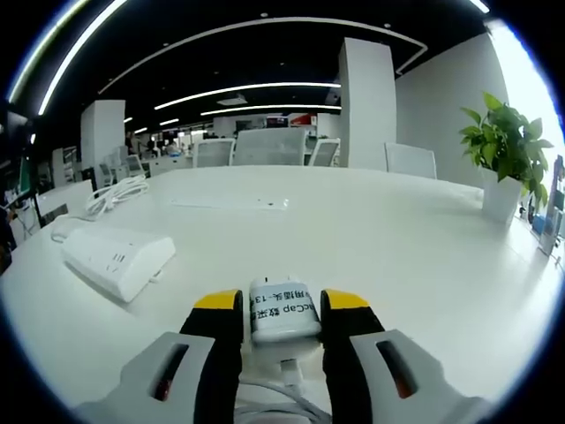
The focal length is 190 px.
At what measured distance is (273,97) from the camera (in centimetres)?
418.7

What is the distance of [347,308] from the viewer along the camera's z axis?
8.1 cm

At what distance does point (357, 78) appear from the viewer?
6.630 feet

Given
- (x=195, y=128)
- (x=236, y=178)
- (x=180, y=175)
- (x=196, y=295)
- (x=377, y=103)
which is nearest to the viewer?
(x=196, y=295)

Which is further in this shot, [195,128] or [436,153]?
[195,128]

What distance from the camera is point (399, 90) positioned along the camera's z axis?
87.83 inches

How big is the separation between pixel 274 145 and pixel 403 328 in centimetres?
108.1

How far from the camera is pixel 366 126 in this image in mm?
2221

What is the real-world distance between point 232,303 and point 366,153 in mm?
2687

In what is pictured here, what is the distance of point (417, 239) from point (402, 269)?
0.101 m

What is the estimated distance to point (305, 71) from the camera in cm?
311.3

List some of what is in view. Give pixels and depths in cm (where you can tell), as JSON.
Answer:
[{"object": "desk", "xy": [388, 239], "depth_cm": 24.7}, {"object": "charger", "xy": [282, 311], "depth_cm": 8.6}, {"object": "power strip", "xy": [118, 258]}]

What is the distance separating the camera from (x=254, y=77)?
3.324m

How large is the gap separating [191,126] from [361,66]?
4.423 m

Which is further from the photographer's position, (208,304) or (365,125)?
(365,125)

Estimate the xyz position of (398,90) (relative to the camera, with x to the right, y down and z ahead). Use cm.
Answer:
(204.0, -207.7, 226.2)

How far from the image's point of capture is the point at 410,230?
0.272 m

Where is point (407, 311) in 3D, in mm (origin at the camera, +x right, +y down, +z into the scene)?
(113, 91, 120)
